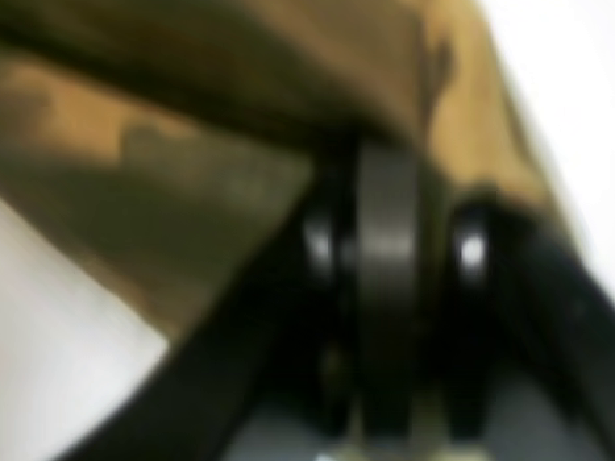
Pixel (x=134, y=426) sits 0.068 m from the camera.
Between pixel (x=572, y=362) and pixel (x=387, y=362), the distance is 0.028 m.
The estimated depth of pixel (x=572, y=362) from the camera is 0.070 m.
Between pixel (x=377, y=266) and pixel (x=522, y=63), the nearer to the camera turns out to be pixel (x=377, y=266).
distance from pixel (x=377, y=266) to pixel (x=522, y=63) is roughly 0.238 m
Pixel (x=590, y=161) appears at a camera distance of 0.299 m.
